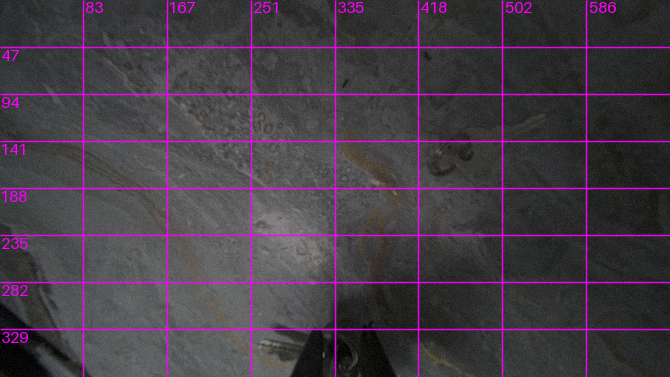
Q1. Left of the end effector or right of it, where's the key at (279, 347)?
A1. left

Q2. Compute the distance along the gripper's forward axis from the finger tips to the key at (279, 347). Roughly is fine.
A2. 1 cm

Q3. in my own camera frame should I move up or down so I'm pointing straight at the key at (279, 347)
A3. down

